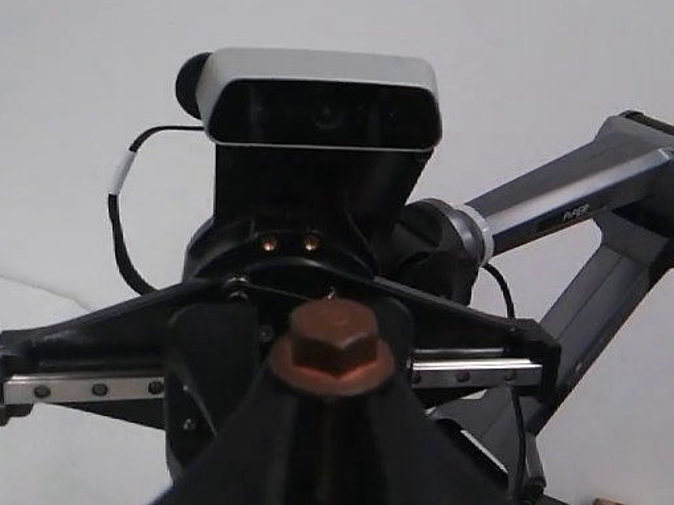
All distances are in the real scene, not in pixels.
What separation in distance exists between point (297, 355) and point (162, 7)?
2.021 ft

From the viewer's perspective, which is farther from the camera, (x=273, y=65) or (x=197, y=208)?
(x=197, y=208)

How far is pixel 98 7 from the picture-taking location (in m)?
0.634

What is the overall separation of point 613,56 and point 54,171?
59.2 centimetres

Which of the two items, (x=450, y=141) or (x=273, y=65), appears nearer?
(x=273, y=65)

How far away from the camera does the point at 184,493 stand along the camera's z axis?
0.074 m

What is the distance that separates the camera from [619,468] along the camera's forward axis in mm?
840

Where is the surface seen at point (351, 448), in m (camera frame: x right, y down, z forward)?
(0.002, 0.029, 0.100)

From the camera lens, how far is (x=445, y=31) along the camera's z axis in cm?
64.0

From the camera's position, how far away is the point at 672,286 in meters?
0.748

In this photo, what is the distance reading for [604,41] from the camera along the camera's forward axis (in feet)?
2.117

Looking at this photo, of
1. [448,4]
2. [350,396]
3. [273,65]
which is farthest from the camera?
[448,4]

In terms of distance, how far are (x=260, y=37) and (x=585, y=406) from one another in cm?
56.8

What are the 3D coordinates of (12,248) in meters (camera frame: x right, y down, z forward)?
(-0.371, -0.005, 0.741)

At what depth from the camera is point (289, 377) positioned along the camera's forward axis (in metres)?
0.102

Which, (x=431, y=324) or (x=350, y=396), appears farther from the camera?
(x=431, y=324)

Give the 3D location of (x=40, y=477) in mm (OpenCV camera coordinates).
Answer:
(-227, 172, 506)

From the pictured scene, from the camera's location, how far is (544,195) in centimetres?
41.7

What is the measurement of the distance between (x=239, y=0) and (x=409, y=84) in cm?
49.9

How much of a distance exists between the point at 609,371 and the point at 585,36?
386mm

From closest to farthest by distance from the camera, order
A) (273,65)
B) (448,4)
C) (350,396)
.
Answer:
(350,396) < (273,65) < (448,4)

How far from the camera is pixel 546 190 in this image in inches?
16.60
